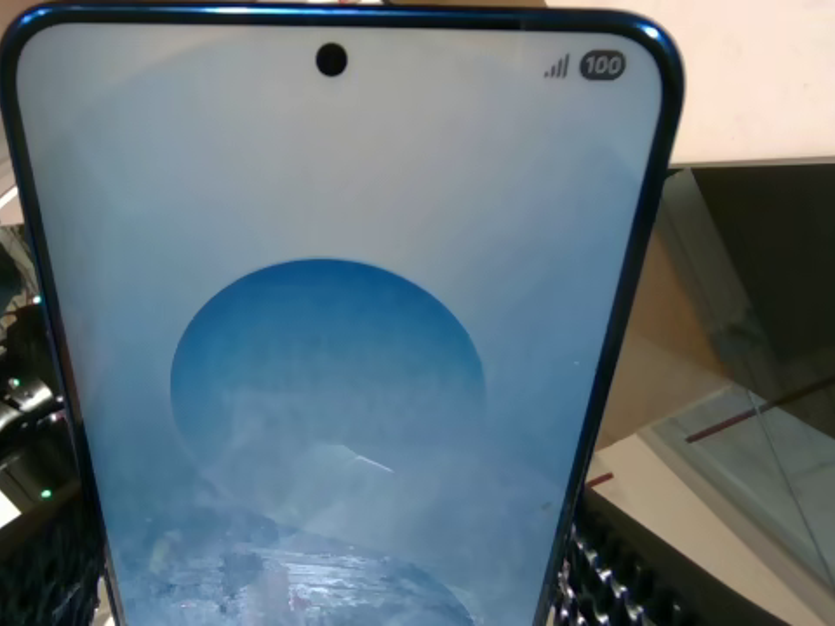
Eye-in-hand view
- alignment offset from the gripper axis to the phone at (340, 188): Right 2 mm and up 56 mm
